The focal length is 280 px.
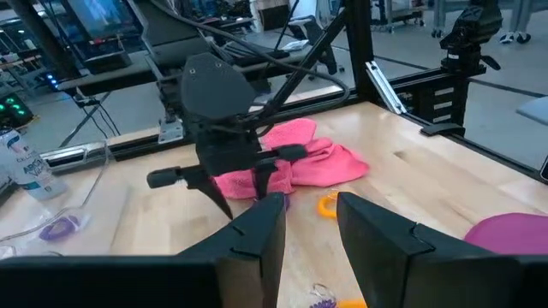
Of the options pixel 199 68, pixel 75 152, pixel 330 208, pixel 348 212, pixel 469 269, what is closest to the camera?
pixel 469 269

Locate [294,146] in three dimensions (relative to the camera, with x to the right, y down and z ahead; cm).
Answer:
(2.2, -1.2, 35.0)

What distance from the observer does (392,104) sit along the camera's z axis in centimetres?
53.4

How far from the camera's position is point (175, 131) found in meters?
0.588

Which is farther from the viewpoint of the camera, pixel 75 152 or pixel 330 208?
pixel 75 152

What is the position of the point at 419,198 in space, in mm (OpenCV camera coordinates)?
(178, 53, 344)

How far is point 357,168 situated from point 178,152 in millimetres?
351

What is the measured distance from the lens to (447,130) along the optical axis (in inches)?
17.36

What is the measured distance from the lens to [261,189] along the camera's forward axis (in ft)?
1.130

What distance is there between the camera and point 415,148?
1.412 ft

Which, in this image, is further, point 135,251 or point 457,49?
point 457,49

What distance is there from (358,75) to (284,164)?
0.296 metres

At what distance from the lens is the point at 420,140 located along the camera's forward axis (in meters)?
0.445

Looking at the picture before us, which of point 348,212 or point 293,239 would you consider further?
point 293,239

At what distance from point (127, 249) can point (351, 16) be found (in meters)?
0.519

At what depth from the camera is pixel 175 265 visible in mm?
33

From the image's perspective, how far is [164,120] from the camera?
25.32 inches

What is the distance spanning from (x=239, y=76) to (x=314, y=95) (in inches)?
16.19

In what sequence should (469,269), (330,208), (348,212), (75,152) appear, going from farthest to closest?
(75,152) > (330,208) > (348,212) > (469,269)

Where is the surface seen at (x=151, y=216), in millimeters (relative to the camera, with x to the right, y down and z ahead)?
(-185, 90, 408)

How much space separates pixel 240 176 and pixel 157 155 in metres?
0.258

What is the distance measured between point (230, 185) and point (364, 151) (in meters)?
0.219

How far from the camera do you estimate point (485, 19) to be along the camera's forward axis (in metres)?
0.529
